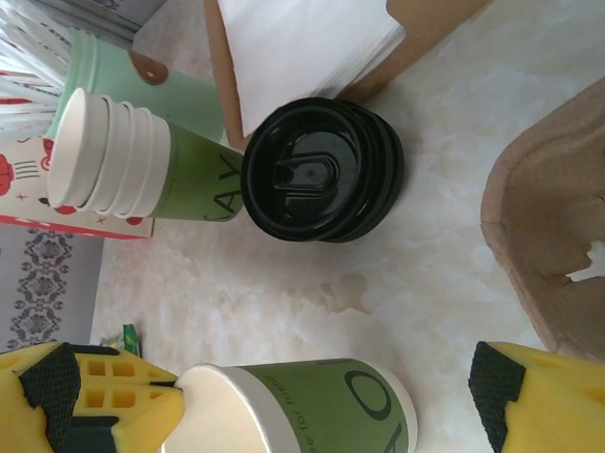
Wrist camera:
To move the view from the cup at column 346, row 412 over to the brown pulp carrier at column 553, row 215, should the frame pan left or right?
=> right
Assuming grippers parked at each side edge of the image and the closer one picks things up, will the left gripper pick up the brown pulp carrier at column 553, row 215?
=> no
